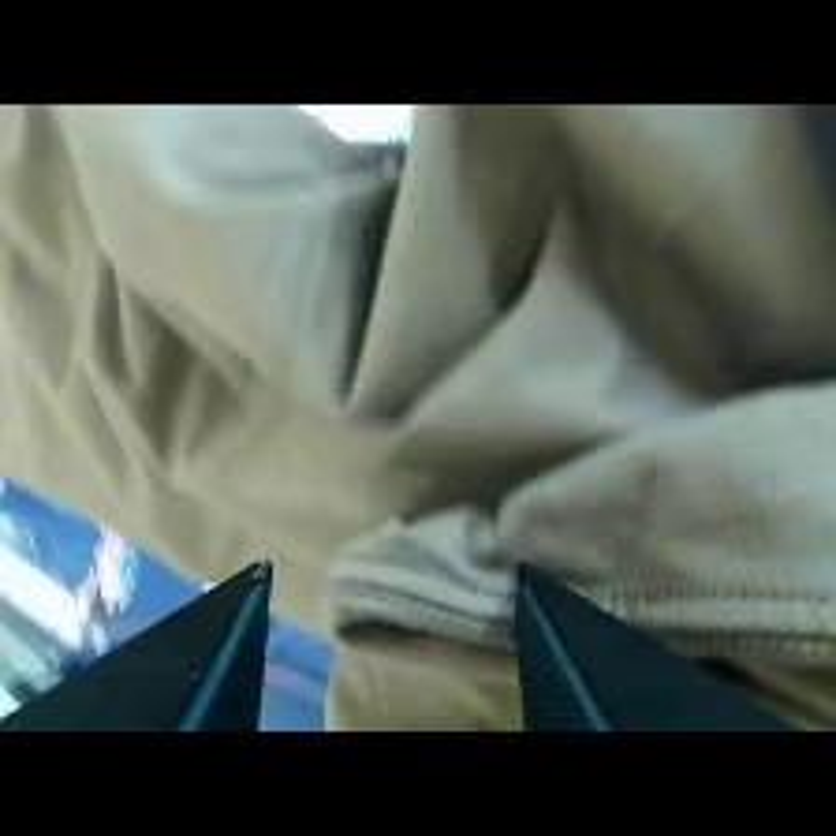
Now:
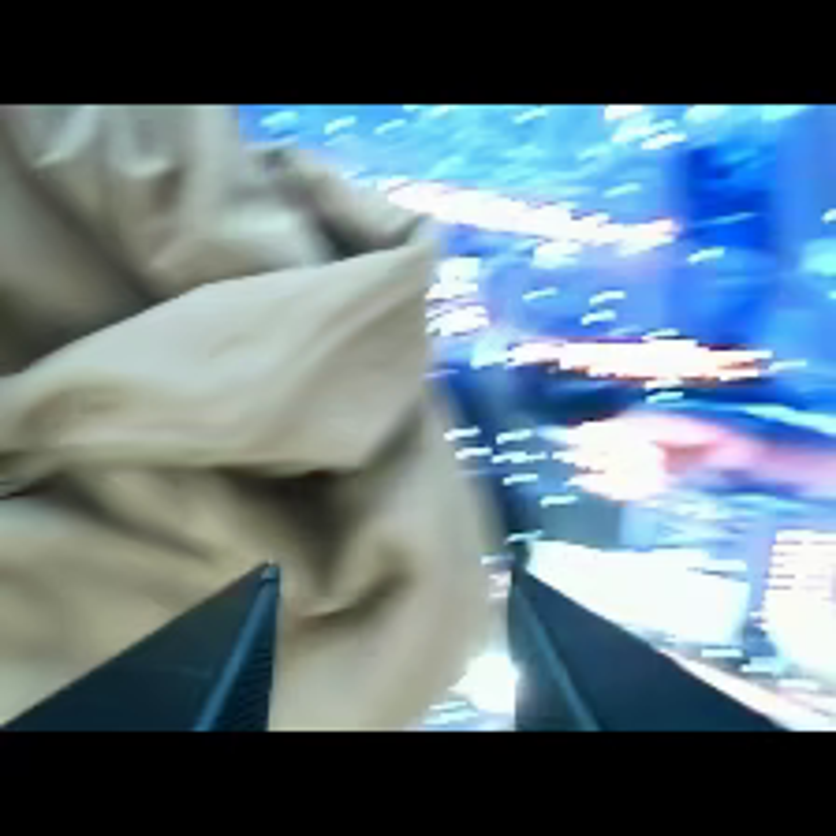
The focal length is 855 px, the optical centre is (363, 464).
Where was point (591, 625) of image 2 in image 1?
on the gripper
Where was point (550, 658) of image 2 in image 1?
on the gripper
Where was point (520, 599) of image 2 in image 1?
on the gripper
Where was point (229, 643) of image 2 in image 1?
on the gripper
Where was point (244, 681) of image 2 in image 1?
on the gripper
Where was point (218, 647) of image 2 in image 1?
on the gripper
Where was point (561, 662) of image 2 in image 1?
on the gripper
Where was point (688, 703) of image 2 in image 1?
on the gripper
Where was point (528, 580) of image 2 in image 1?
on the gripper
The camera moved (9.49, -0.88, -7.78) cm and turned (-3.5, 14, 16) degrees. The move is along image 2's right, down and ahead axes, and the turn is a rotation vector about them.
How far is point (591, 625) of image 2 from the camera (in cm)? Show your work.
Match in image 1: it moves with the camera, so can't triangulate
Estimated depth ≈ 13.5 cm
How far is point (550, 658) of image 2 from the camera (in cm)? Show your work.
Match in image 1: it moves with the camera, so can't triangulate
Estimated depth ≈ 13.4 cm
